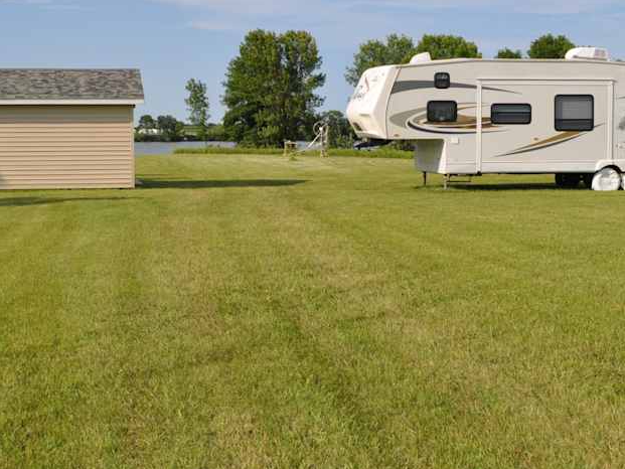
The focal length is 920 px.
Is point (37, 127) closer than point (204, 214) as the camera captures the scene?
No

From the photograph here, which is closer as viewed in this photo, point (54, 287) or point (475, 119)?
point (54, 287)

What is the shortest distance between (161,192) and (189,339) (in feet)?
49.9

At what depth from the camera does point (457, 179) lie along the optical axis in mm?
25135

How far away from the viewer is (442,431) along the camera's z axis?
446 centimetres

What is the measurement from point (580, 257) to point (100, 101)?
15561 mm

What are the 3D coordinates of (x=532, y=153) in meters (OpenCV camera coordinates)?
(4.92, -1.83, 21.00)

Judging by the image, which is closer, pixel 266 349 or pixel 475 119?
pixel 266 349

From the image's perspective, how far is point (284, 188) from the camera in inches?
906

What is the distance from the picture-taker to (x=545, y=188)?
22226mm

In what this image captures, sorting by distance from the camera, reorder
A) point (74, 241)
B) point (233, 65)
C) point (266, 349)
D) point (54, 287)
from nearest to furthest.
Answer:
point (266, 349), point (54, 287), point (74, 241), point (233, 65)

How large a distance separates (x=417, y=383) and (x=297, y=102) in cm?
6757

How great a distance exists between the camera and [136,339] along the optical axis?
6178 mm

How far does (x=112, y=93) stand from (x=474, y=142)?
29.8 ft

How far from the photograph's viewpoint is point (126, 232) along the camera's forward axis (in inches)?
489

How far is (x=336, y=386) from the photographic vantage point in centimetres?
514

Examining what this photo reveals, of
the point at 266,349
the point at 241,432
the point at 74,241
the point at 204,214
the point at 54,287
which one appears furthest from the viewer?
the point at 204,214

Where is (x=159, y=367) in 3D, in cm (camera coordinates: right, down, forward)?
(-91, 79, 549)

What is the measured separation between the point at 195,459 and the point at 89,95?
65.9ft

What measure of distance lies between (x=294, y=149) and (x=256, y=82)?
46.6ft

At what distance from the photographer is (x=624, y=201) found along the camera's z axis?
1799cm

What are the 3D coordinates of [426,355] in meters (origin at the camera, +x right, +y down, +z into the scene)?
(0.70, 0.75, 5.82)

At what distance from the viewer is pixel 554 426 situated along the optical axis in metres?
4.56
